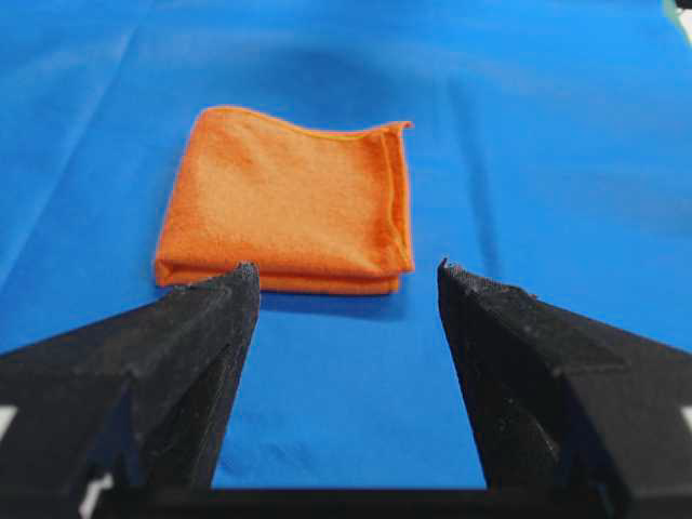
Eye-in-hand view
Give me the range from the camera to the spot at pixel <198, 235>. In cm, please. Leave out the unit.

40.1

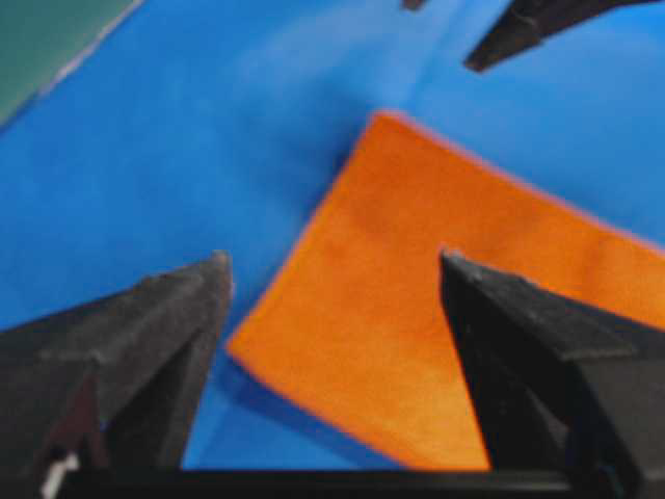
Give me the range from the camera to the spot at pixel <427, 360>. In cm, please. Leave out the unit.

28.2

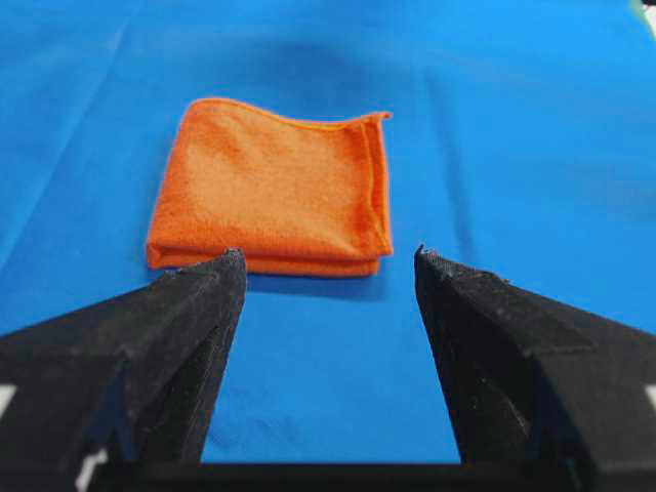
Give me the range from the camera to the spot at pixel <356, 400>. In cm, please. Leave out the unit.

34.4

